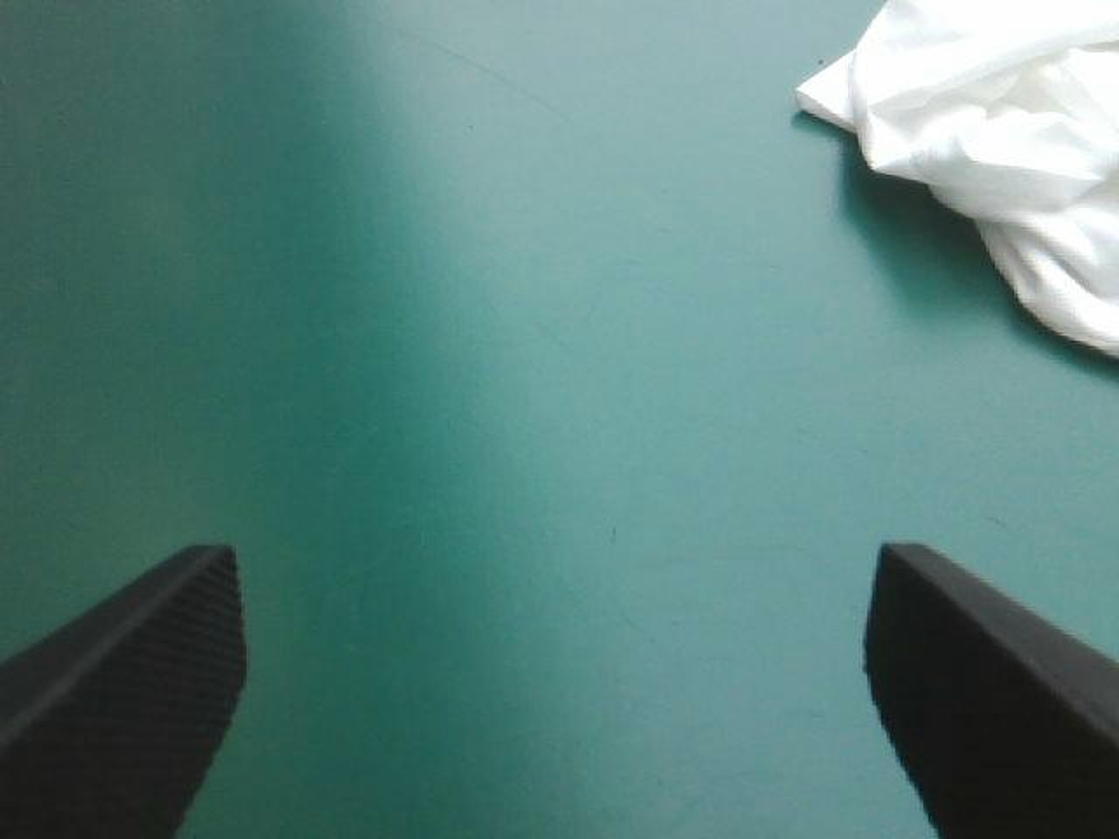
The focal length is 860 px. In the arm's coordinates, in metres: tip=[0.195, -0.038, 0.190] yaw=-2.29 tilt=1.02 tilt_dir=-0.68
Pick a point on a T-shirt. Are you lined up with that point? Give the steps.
T-shirt: pixel (1016, 158)
Going straight down, the gripper lands at: (603, 806)
Error right in the picture ≈ 0.160 m
Error up in the picture ≈ 0.196 m
Picture right, in the arm's axes = (cos(yaw), sin(yaw)) = (cos(-2.29), sin(-2.29)) = (-0.659, -0.752)
Picture up, in the arm's axes = (-sin(yaw), cos(yaw)) = (0.752, -0.659)
Move = error right * picture right + error up * picture up = 0.160 * (-0.659, -0.752) + 0.196 * (0.752, -0.659) = (0.042, -0.249) m
New position = tip + move = (0.195, -0.038) + (0.042, -0.249) = (0.237, -0.287) m
Length of the move = sqrt(0.042^2 + (-0.249)^2) = 0.253 m
Lined up (within 0.02 m)? 0.253 >= 0.02, so no
